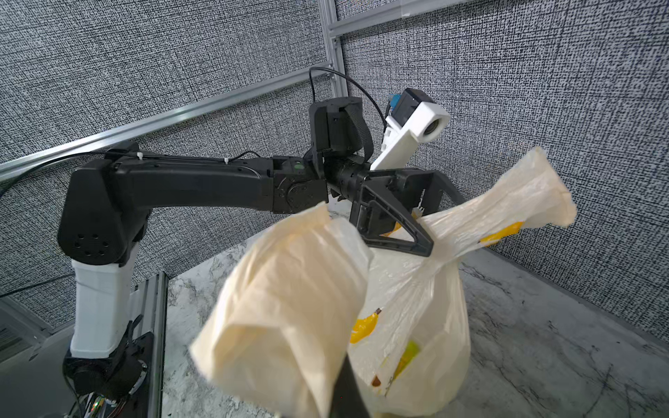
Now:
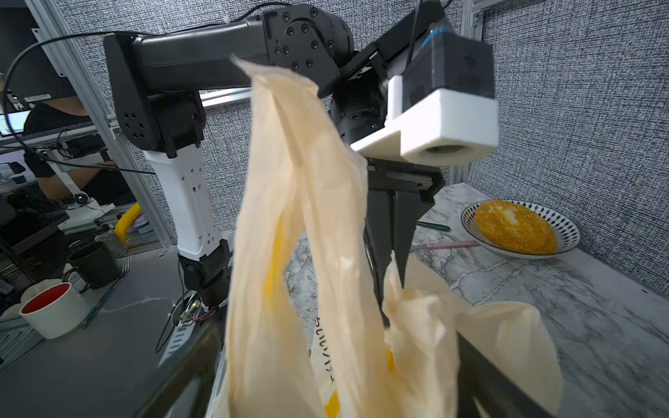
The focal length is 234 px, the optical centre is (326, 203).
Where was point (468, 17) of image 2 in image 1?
[328, 41]
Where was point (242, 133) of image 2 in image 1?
hidden
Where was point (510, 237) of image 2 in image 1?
hidden
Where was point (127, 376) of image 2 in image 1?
out of view
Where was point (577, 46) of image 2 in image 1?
[407, 73]
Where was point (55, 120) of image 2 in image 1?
out of view
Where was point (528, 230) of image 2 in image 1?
hidden
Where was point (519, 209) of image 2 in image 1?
hidden
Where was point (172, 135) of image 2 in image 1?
moved
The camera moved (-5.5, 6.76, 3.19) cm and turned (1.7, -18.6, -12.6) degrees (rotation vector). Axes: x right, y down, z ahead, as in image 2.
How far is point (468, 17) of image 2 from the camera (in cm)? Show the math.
In image 1: (328, 41)
Lens distortion: small, but non-square pixels can throw off triangulation
Depth by eye ≈ 63.7 cm
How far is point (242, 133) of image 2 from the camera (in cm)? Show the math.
In image 1: hidden, so can't triangulate
Depth by eye ≈ 72.9 cm
